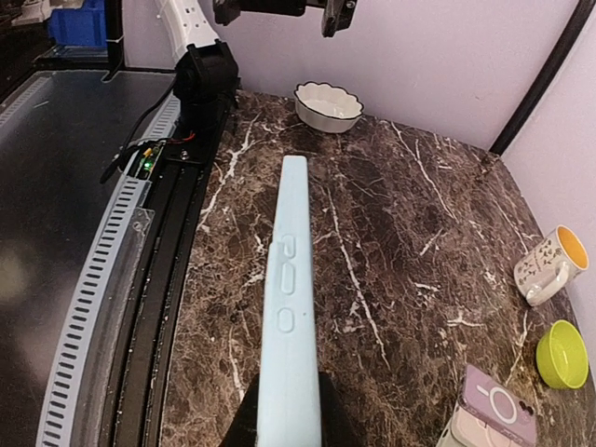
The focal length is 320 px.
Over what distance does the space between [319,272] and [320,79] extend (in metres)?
0.462

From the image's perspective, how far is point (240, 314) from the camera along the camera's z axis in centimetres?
33.8

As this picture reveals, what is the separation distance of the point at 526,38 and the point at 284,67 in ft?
1.941

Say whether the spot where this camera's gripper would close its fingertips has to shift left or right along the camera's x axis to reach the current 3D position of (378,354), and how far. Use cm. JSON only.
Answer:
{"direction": "right", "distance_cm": 10.3}

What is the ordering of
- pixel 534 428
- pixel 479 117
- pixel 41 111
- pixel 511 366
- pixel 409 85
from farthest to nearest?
1. pixel 479 117
2. pixel 409 85
3. pixel 41 111
4. pixel 511 366
5. pixel 534 428

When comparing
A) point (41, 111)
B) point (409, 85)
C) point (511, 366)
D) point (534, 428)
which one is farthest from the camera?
point (409, 85)

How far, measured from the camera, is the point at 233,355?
0.308m

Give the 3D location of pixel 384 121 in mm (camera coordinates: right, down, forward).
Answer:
(212, -229, 667)

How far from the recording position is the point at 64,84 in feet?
1.777

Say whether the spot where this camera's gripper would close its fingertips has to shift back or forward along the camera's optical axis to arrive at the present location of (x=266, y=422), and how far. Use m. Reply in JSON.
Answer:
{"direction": "back", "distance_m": 0.038}

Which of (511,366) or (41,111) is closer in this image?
(511,366)

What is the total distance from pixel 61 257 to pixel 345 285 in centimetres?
35.6

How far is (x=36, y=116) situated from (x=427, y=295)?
75.0 cm

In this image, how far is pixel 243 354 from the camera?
1.021 feet

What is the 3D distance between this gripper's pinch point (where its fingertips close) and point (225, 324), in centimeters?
24.9

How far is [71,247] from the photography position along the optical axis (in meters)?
0.333

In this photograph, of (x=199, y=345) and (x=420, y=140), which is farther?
(x=420, y=140)

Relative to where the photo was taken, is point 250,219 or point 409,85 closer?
point 250,219

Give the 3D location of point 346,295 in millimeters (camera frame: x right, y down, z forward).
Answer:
(71, 87, 380)

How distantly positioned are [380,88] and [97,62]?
671 mm

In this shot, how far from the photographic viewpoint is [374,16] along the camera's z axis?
1.759 ft

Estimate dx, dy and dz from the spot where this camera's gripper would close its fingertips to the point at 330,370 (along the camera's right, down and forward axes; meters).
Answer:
(0.044, 0.105, 0.225)

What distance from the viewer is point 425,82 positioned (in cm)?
64.6

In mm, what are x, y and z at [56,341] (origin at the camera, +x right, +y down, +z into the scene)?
(-249, 125, 263)

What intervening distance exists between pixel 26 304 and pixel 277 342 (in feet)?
1.222

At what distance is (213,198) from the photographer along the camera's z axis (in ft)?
1.413

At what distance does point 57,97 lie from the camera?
1.668 feet
